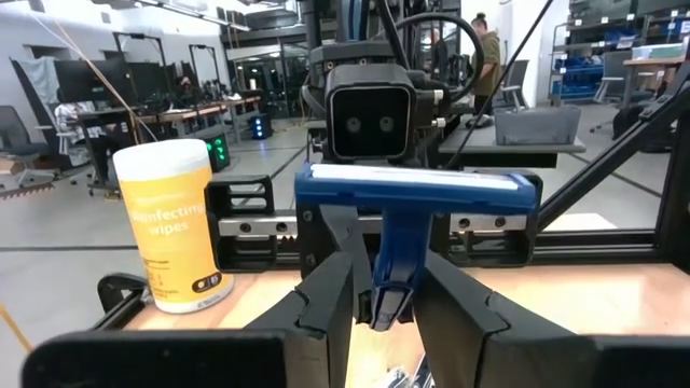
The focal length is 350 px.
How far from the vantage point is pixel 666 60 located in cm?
356.1

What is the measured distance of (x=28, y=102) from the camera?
15.549 ft

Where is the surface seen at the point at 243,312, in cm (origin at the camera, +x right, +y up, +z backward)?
(-13.5, -14.8, -45.1)

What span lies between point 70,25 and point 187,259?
5.61 m

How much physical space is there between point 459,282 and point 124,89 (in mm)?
4813

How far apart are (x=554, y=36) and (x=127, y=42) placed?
5971 mm

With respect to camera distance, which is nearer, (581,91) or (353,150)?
(353,150)

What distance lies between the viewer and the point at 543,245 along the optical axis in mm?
514

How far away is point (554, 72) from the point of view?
5143 mm

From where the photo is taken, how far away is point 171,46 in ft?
16.55

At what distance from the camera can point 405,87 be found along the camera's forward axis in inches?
7.25

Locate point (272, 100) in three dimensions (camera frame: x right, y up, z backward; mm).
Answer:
(-1199, 1536, -5538)

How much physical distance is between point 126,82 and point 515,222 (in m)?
4.78

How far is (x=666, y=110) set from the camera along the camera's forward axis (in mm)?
408

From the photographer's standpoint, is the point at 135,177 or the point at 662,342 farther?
the point at 135,177

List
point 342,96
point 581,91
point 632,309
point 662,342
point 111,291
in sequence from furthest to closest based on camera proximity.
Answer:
point 581,91
point 111,291
point 632,309
point 342,96
point 662,342

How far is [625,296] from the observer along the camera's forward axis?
1.355 ft

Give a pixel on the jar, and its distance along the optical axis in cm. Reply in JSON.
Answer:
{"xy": [173, 220], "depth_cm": 41.5}
